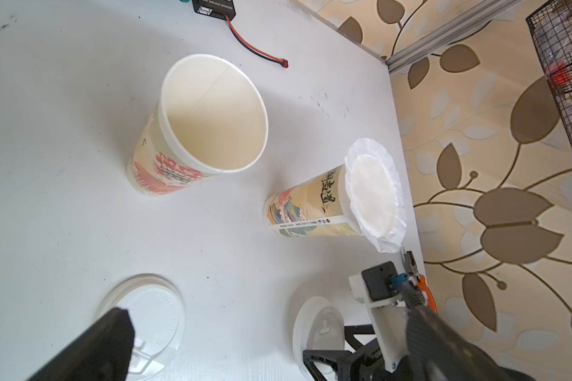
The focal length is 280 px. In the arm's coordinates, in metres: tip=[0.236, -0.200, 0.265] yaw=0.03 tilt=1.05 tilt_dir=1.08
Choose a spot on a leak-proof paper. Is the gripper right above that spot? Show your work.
Leak-proof paper: pixel (374, 199)
Spot straight below the gripper: (101, 298)
Gap right in the picture ≈ 0.205 m
Gap up in the picture ≈ 0.089 m
Picture right, in the arm's axes = (cos(yaw), sin(yaw)) = (cos(0.03), sin(0.03)) = (1.000, 0.030)
Picture up, in the arm's axes = (-sin(yaw), cos(yaw)) = (-0.030, 1.000)
Move = gap right * picture right + gap up * picture up = 0.205 * (1.000, 0.030) + 0.089 * (-0.030, 1.000) = (0.202, 0.095) m
Target = tip + move = (0.236, -0.200) + (0.202, 0.095) = (0.438, -0.105) m
Distance to move = sqrt(0.202^2 + 0.095^2) = 0.223 m
Lined up (within 0.02 m)? 0.223 >= 0.02, so no
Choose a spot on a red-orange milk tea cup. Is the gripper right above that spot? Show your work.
Red-orange milk tea cup: pixel (212, 116)
Spot straight below the gripper: (101, 298)
Gap right in the picture ≈ 0.042 m
Gap up in the picture ≈ 0.150 m
Picture right, in the arm's axes = (cos(yaw), sin(yaw)) = (cos(0.03), sin(0.03)) = (1.000, 0.030)
Picture up, in the arm's axes = (-sin(yaw), cos(yaw)) = (-0.030, 1.000)
Move = gap right * picture right + gap up * picture up = 0.042 * (1.000, 0.030) + 0.150 * (-0.030, 1.000) = (0.038, 0.151) m
Target = tip + move = (0.236, -0.200) + (0.038, 0.151) = (0.274, -0.049) m
Distance to move = sqrt(0.038^2 + 0.151^2) = 0.156 m
Lined up (within 0.02 m)? 0.156 >= 0.02, so no
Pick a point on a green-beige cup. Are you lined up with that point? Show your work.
Green-beige cup: pixel (308, 203)
Spot straight below the gripper: (101, 298)
Gap right in the picture ≈ 0.177 m
Gap up in the picture ≈ 0.093 m
Picture right, in the arm's axes = (cos(yaw), sin(yaw)) = (cos(0.03), sin(0.03)) = (1.000, 0.030)
Picture up, in the arm's axes = (-sin(yaw), cos(yaw)) = (-0.030, 1.000)
Move = gap right * picture right + gap up * picture up = 0.177 * (1.000, 0.030) + 0.093 * (-0.030, 1.000) = (0.174, 0.098) m
Target = tip + move = (0.236, -0.200) + (0.174, 0.098) = (0.410, -0.102) m
Distance to move = sqrt(0.174^2 + 0.098^2) = 0.200 m
Lined up (within 0.02 m)? 0.200 >= 0.02, so no
